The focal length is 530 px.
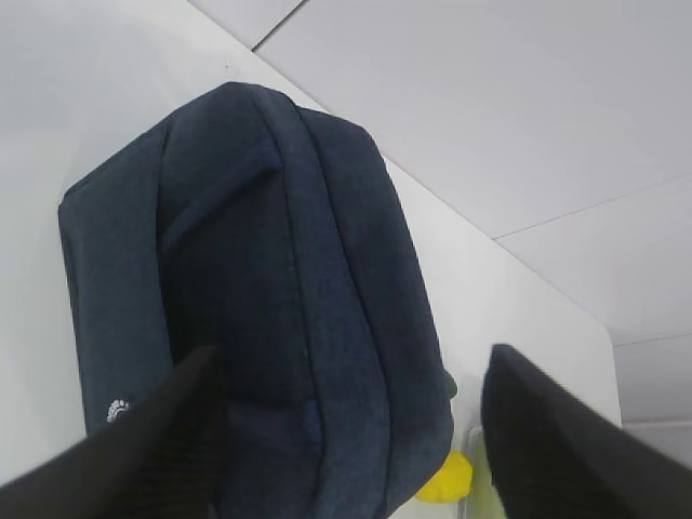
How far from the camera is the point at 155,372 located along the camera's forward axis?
247mm

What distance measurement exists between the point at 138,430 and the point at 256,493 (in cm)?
15.4

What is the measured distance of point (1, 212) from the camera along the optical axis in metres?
0.317

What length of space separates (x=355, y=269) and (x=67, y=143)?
0.232 meters

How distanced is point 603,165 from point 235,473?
0.500 meters

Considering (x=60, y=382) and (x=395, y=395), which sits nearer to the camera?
(x=395, y=395)

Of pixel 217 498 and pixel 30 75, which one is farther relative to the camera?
pixel 30 75

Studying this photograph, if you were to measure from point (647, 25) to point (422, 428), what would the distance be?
378mm

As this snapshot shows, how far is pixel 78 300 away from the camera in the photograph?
0.320 m

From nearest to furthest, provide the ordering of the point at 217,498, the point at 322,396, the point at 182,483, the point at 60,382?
the point at 182,483 → the point at 322,396 → the point at 217,498 → the point at 60,382

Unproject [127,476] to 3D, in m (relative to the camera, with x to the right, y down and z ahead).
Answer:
(-0.029, 0.031, 0.070)

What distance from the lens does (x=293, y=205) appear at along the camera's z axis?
221mm

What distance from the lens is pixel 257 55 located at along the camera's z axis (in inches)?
20.15

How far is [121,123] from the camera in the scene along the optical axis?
0.386m

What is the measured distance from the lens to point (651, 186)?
0.583 meters

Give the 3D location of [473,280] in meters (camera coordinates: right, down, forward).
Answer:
(0.155, 0.047, 0.651)

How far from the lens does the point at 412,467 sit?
0.249 meters
